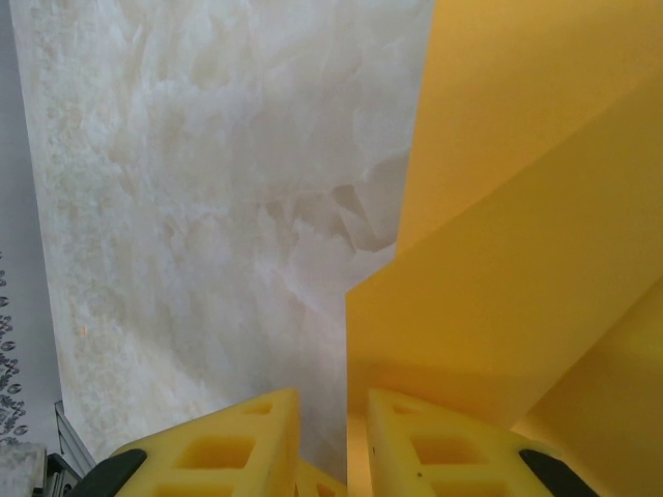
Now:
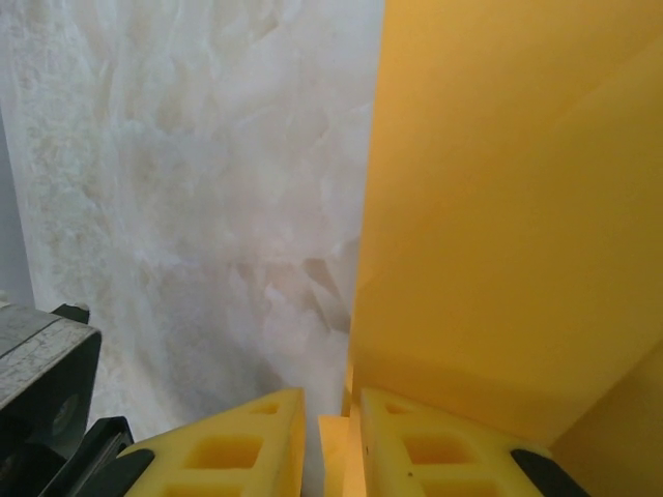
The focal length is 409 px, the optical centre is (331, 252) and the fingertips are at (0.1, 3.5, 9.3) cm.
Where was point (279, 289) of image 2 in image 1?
[307, 220]
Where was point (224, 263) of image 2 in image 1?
[253, 205]
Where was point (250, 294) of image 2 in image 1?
[278, 230]
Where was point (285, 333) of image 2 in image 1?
[312, 262]
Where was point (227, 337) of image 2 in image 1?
[253, 275]
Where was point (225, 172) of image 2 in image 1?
[258, 118]
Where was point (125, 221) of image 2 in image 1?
[152, 179]
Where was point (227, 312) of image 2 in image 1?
[254, 251]
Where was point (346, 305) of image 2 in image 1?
[372, 225]
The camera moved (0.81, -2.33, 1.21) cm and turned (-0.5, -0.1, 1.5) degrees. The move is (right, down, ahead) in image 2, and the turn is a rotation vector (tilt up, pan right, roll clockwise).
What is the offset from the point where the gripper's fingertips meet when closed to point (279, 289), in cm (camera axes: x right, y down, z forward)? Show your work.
Match in image 1: (307, 220)
Lens distortion: small
Without the rotation = (307, 220) rotated by (0.5, 0.1, -1.5) degrees = (307, 217)
Parallax in y = 217 - 289 = -72 px
Pixels from centre = 217 - 252 = -35 px
Depth = (focal length * move down - pixels from centre * move ahead) / parallax = (409 * (-2.33) - (-35) * 1.21) / (-72) = (-952.97 - (-42.35)) / (-72) = -910.62 / (-72) = 12.6 cm
Right of the camera = (x - centre x) * depth / focal length = (279 - 331) * 12.6 / 409 = -1.6 cm
Down from the camera = (y - centre y) * depth / focal length = (289 - 252) * 12.6 / 409 = 1.1 cm
From the fingertips = (right, down, depth) - fingertips = (-1.6, 1.1, 12.6) - (0.1, 3.5, 9.3) = (-1.7, -2.4, 3.3) cm
Between the fingers? no
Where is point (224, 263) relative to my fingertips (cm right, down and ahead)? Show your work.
Match in image 1: (253, 205)
Lens distortion: small
Without the rotation = (253, 205) rotated by (0.5, 0.1, -1.5) degrees = (252, 203)
Parallax in y = 203 - 263 = -60 px
Pixels from centre = 203 - 252 = -49 px
Depth = (focal length * move down - pixels from centre * move ahead) / parallax = (409 * (-2.33) - (-49) * 1.21) / (-60) = (-952.97 - (-59.29)) / (-60) = -893.68 / (-60) = 14.9 cm
Right of the camera = (x - centre x) * depth / focal length = (224 - 331) * 14.9 / 409 = -3.9 cm
Down from the camera = (y - centre y) * depth / focal length = (263 - 252) * 14.9 / 409 = 0.4 cm
From the fingertips = (right, down, depth) - fingertips = (-3.9, 0.4, 14.9) - (0.1, 3.5, 9.3) = (-4.0, -3.1, 5.6) cm
Between the fingers? no
